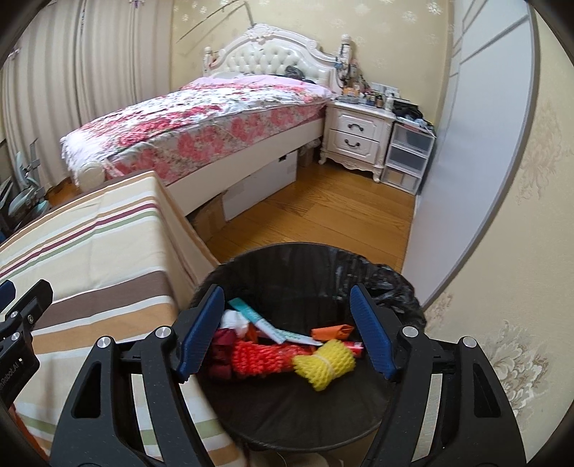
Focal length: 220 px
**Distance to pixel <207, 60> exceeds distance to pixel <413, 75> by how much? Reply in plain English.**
My estimate is 0.80 m.

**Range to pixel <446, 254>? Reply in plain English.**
0.44 m or so.

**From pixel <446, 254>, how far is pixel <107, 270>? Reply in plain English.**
Close to 0.64 m.

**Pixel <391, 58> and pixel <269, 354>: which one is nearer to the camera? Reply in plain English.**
Pixel <269, 354> is nearer.

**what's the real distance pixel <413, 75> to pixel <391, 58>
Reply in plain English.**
About 0.24 m, straight-line.

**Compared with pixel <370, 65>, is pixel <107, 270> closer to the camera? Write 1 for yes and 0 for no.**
1

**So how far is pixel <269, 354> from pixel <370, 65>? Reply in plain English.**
Straight line: 2.16 m.

